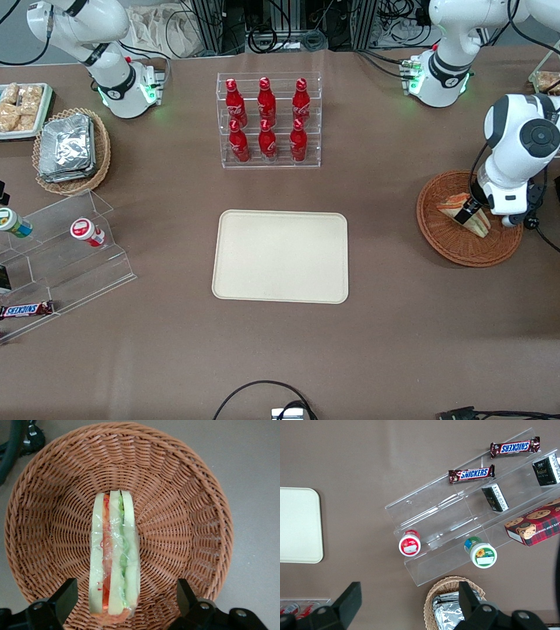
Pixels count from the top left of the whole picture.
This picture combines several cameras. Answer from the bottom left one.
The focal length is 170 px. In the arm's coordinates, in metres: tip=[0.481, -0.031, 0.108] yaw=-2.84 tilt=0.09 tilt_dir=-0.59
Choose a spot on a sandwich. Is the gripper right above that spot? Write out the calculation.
Sandwich: at (114, 555)
Going straight down, the gripper lands at: (128, 581)
Offset right in the image ≈ -0.014 m
Offset up in the image ≈ 0.023 m
Image right, in the arm's axes = (cos(yaw), sin(yaw)) = (cos(-2.84), sin(-2.84)) = (-0.955, -0.297)
Image up, in the arm's axes = (-sin(yaw), cos(yaw)) = (0.297, -0.955)
Move = offset right × image right + offset up × image up = -0.014 × (-0.955, -0.297) + 0.023 × (0.297, -0.955) = (0.020, -0.018) m
Goal = tip + move = (0.481, -0.031) + (0.020, -0.018) = (0.501, -0.049) m
Distance to move = √(0.020² + (-0.018)²) = 0.027 m
Lined up (within 0.02 m)? 0.027 ≥ 0.02, so no
